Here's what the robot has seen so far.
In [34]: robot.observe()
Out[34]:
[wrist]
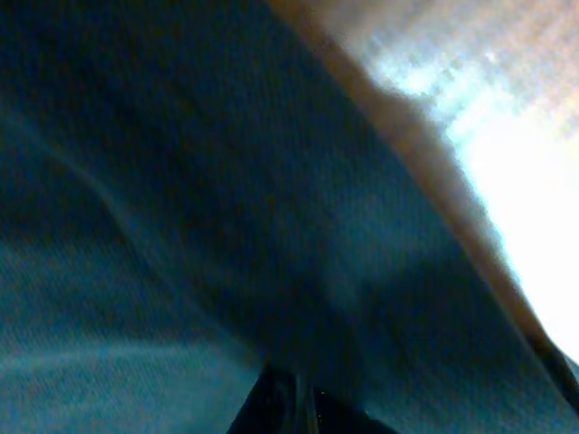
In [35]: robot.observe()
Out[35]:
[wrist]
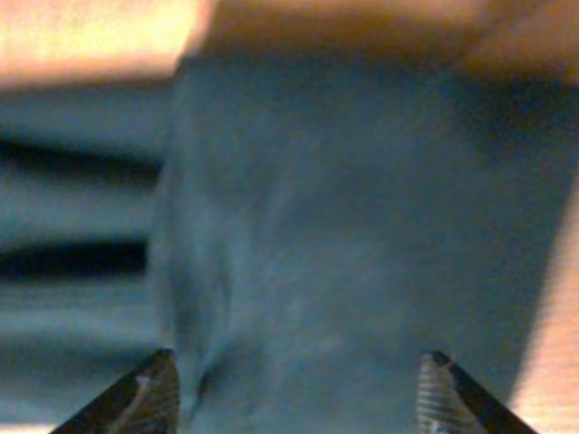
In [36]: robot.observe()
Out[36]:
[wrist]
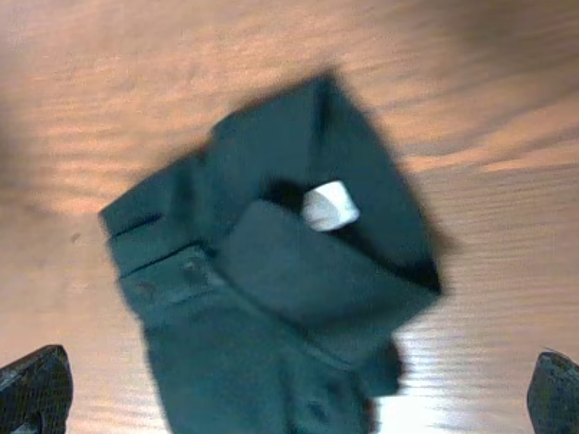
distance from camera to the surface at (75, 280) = 36.9cm.
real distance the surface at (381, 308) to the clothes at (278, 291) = 6.0cm.
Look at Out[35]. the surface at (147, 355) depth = 21.7cm.
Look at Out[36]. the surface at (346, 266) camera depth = 26.8cm.
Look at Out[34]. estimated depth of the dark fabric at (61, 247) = 7.9cm.
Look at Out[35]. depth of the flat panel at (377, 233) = 17.6cm.
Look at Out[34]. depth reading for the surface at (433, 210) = 7.8cm.
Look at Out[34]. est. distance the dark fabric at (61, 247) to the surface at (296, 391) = 4.6cm.
